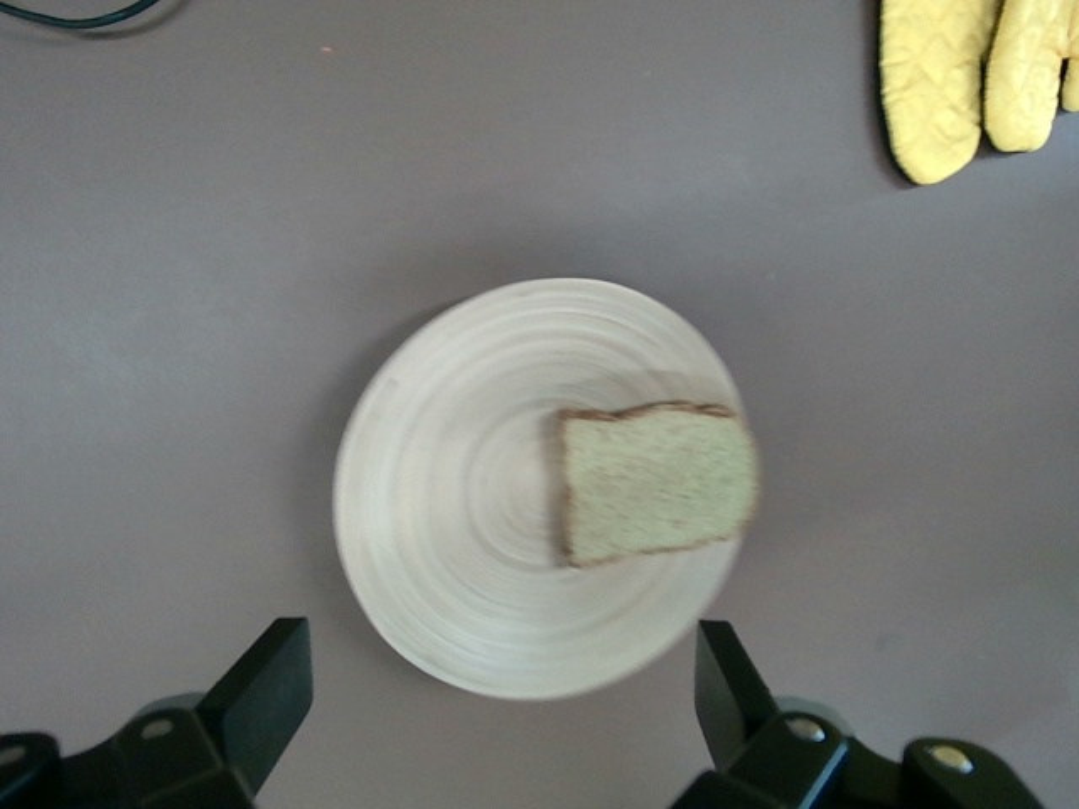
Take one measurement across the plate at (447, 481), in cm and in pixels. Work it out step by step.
Actual size ~ 29.7 cm
Edges: (537, 282), (537, 698)
Size in pixels = 698 - 282 = 416 px
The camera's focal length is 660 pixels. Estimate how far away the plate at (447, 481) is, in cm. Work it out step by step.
Distance from the camera = focal length * actual size / size in pixels = 660 * 29.7 / 416 = 47.1 cm
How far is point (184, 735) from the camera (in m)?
0.106
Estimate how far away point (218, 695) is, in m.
0.118
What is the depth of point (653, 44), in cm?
46.0
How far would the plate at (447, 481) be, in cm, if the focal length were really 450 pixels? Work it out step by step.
Distance from the camera = focal length * actual size / size in pixels = 450 * 29.7 / 416 = 32.1 cm
